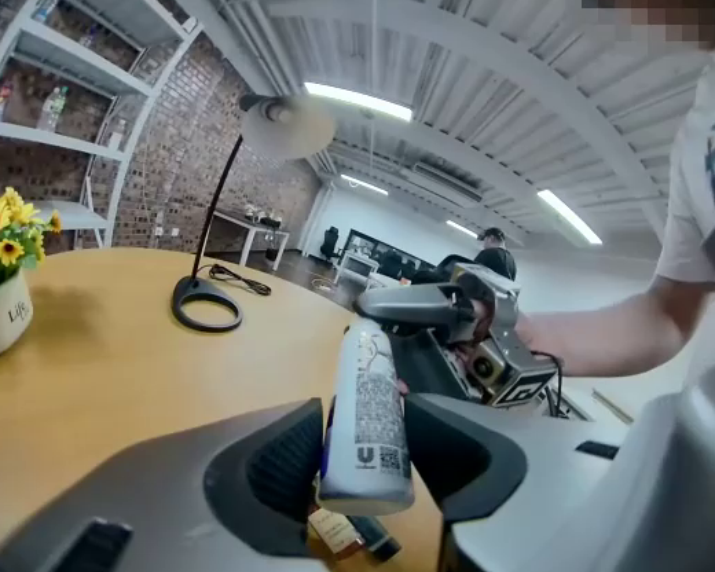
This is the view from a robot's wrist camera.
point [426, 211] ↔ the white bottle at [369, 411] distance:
5.37 m
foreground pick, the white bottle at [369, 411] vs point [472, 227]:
the white bottle at [369, 411]
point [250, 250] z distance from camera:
3.86 m
